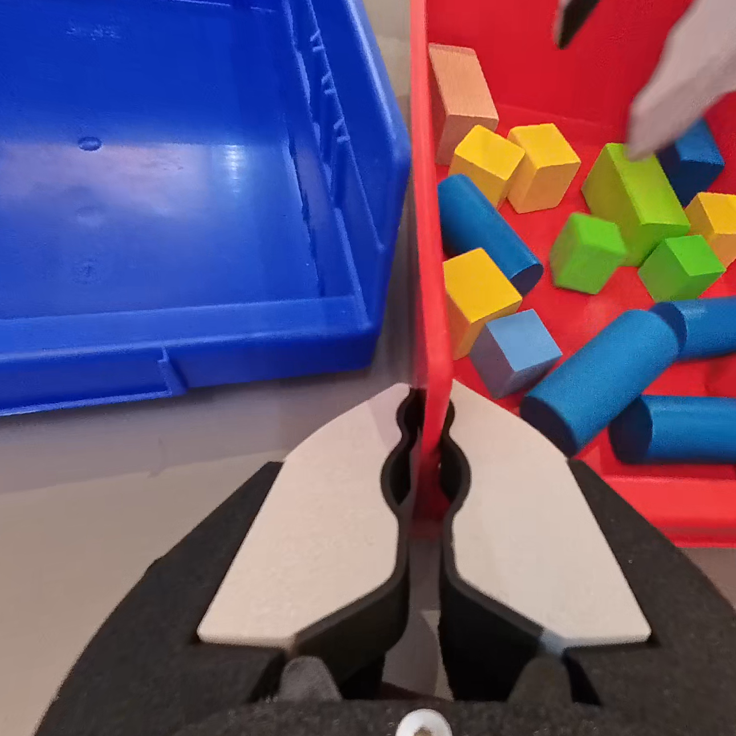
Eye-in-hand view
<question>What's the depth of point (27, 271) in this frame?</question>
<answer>8.3 inches</answer>
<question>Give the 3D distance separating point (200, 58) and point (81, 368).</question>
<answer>9.1 inches</answer>
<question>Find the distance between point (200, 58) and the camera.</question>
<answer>11.8 inches</answer>
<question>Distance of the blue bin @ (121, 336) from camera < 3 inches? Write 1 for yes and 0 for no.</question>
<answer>0</answer>
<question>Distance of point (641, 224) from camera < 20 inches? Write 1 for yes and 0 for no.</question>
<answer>1</answer>
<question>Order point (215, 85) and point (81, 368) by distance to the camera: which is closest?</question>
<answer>Point (81, 368)</answer>
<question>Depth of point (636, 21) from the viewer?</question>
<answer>10.4 inches</answer>
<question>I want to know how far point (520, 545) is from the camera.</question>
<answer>2.8 inches</answer>
